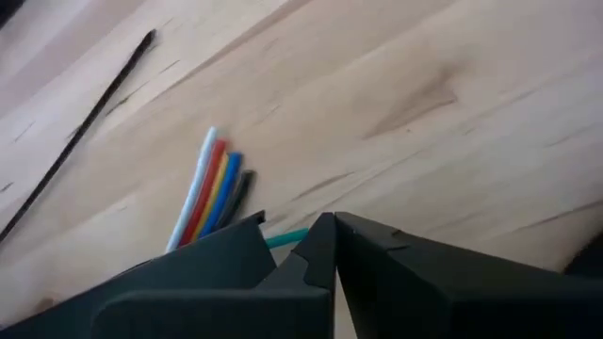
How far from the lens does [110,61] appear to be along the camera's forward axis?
19.0cm

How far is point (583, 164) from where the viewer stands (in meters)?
0.103

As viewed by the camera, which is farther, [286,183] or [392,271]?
[286,183]

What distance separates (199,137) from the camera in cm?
16.3

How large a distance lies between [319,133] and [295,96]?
21 millimetres

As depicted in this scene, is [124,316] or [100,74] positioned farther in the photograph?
[100,74]

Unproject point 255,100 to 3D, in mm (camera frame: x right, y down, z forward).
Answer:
(-23, -35, 150)

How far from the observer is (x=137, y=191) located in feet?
0.587

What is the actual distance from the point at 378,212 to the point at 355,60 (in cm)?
6.6

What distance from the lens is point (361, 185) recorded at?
13.0cm

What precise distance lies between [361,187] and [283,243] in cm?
4.4

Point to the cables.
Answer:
(208, 184)

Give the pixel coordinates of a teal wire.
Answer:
[285,239]

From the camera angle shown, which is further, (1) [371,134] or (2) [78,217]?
(2) [78,217]

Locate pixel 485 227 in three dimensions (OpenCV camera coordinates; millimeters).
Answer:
(68, 21, 113)

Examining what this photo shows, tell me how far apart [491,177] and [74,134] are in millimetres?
238

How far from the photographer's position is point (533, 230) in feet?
0.352

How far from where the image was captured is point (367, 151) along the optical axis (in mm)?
130

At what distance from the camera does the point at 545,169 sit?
0.106 meters
